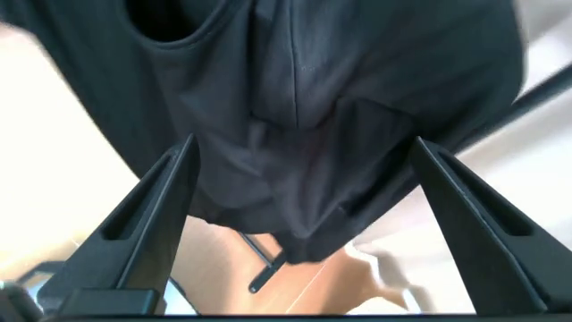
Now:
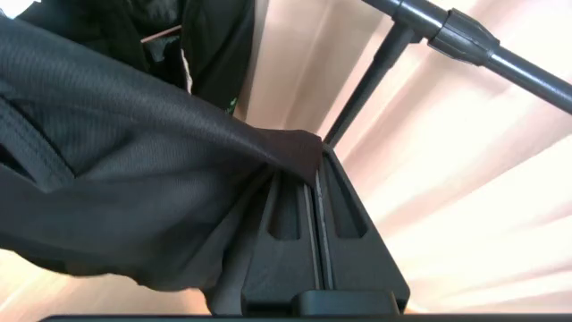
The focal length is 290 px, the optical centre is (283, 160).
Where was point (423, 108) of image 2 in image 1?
[555, 130]
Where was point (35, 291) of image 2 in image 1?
[108, 208]
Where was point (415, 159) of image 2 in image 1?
[518, 185]
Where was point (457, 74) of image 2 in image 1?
out of view
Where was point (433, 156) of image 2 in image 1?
[544, 187]
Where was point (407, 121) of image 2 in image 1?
[526, 140]
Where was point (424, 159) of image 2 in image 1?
[532, 188]
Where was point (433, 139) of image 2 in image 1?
[553, 168]
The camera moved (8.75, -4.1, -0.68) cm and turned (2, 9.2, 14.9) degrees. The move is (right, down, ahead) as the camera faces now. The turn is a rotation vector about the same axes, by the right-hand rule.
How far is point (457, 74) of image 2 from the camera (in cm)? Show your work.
In image 1: out of view, so can't triangulate
Depth by eye ≈ 51.3 cm
